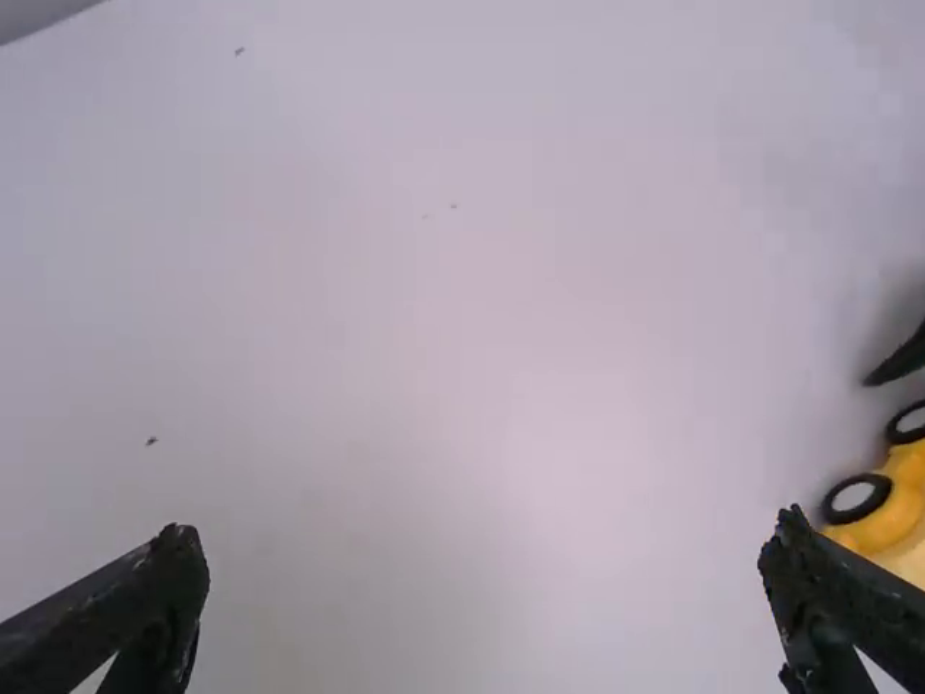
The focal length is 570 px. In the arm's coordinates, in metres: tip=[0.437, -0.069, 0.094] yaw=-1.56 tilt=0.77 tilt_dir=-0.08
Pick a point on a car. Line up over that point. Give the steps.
Car: pixel (885, 506)
Spot straight below the gripper: (448, 544)
Gap right in the picture ≈ 0.161 m
Gap up in the picture ≈ 0.012 m
Picture right, in the arm's axes = (cos(yaw), sin(yaw)) = (cos(-1.56), sin(-1.56)) = (0.011, -1.000)
Picture up, in the arm's axes = (-sin(yaw), cos(yaw)) = (1.000, 0.011)
Move = gap right × picture right + gap up × picture up = 0.161 × (0.011, -1.000) + 0.012 × (1.000, 0.011) = (0.014, -0.161) m
Target = tip + move = (0.437, -0.069) + (0.014, -0.161) = (0.451, -0.230) m
Distance to move = √(0.014² + (-0.161)²) = 0.162 m
Lined up already (within 0.02 m)? 0.162 ≥ 0.02, so no
